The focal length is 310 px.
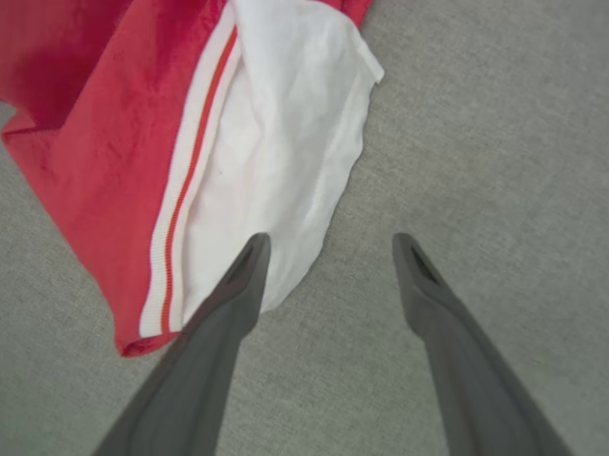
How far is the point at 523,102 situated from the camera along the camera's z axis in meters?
0.142

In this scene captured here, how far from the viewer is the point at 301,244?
5.68 inches

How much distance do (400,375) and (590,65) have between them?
0.186 m

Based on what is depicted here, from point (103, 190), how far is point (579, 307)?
23.9cm

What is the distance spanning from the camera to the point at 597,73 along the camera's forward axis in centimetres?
14.0

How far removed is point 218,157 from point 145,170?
0.037 m

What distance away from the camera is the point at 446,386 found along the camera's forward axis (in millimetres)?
66

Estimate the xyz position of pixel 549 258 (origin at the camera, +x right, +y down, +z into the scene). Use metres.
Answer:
(0.121, 0.015, 0.141)

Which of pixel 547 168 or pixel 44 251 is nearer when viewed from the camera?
pixel 547 168

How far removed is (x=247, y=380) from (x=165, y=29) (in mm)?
174

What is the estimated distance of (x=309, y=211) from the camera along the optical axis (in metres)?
0.144

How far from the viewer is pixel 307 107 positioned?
0.434 feet

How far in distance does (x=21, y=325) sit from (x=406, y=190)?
21.6 cm

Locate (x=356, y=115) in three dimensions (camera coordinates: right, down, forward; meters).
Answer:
(0.024, -0.053, 0.143)

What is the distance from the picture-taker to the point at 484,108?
0.143 meters

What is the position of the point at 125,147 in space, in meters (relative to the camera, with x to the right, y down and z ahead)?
(-0.084, -0.038, 0.150)

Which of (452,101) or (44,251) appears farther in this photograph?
(44,251)

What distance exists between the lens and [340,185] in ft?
0.476

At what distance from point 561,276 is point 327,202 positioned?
122 millimetres

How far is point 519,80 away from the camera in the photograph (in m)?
0.143
